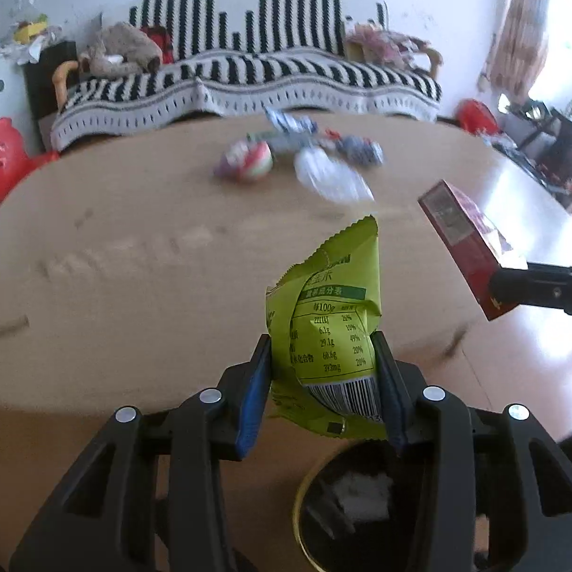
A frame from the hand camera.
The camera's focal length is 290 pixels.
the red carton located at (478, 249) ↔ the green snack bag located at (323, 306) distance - 103 mm
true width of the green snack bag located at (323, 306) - 41 mm
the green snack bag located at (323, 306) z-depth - 104 mm
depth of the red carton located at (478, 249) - 148 mm
